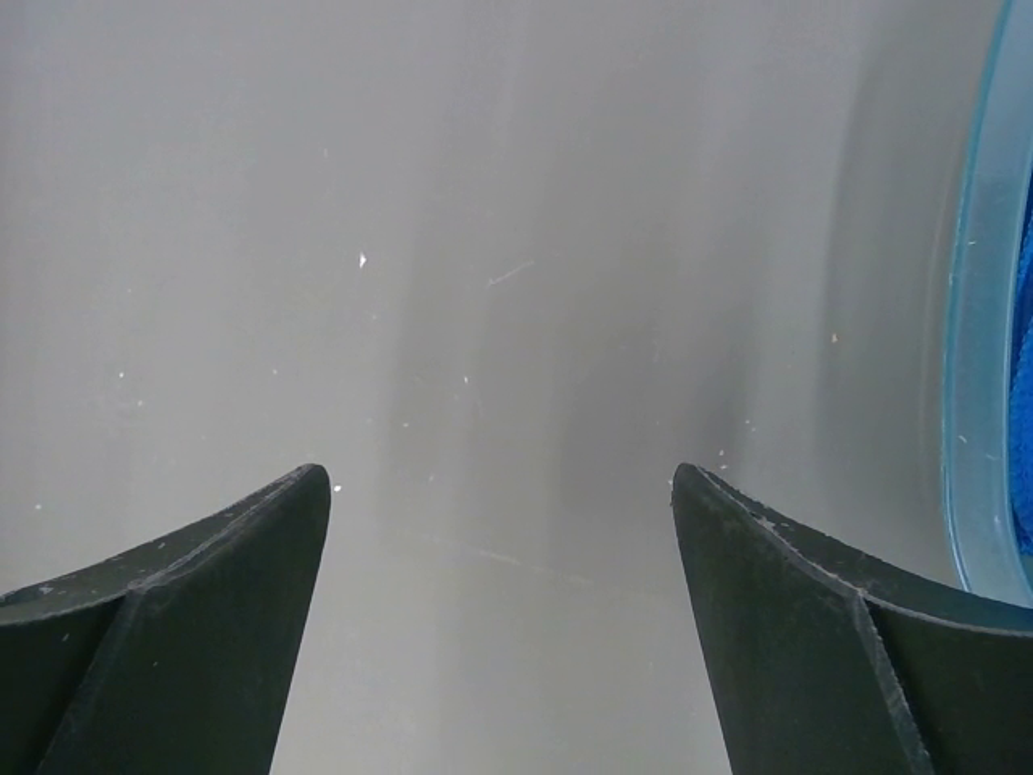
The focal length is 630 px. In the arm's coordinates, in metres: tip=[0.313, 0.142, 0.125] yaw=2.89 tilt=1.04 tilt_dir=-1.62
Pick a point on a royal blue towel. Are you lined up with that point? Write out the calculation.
Royal blue towel: pixel (1020, 402)
Going straight down, the gripper lands at: (592, 478)
Error right in the image ≈ 0.141 m
Error up in the image ≈ 0.024 m
Image right, in the arm's axes = (cos(yaw), sin(yaw)) = (cos(2.89), sin(2.89)) = (-0.969, 0.249)
Image up, in the arm's axes = (-sin(yaw), cos(yaw)) = (-0.249, -0.969)
Move = error right * image right + error up * image up = 0.141 * (-0.969, 0.249) + 0.024 * (-0.249, -0.969) = (-0.143, 0.012) m
New position = tip + move = (0.313, 0.142) + (-0.143, 0.012) = (0.170, 0.154) m
Distance to move = sqrt((-0.143)^2 + 0.012^2) = 0.144 m
Lined up (within 0.02 m)? 0.144 >= 0.02, so no
